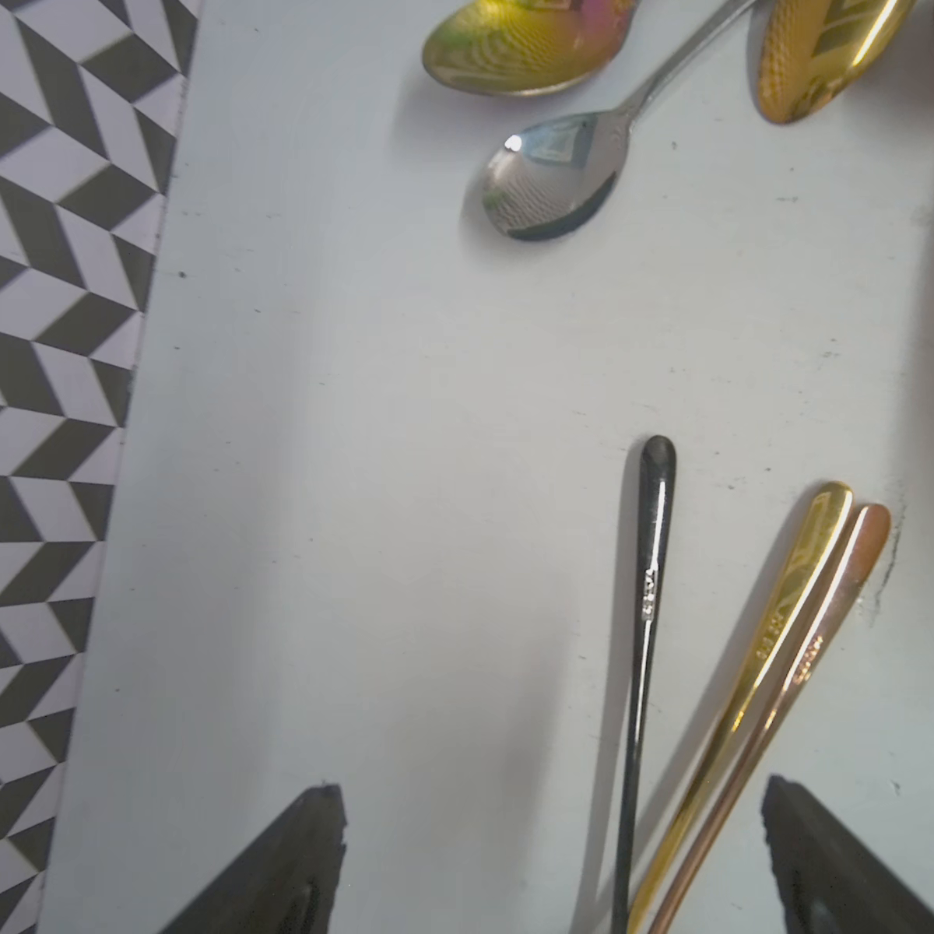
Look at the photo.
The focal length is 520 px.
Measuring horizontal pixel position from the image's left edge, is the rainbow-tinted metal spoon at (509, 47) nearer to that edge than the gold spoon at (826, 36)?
yes
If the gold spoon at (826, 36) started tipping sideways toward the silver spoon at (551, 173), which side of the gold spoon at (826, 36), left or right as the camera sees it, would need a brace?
left
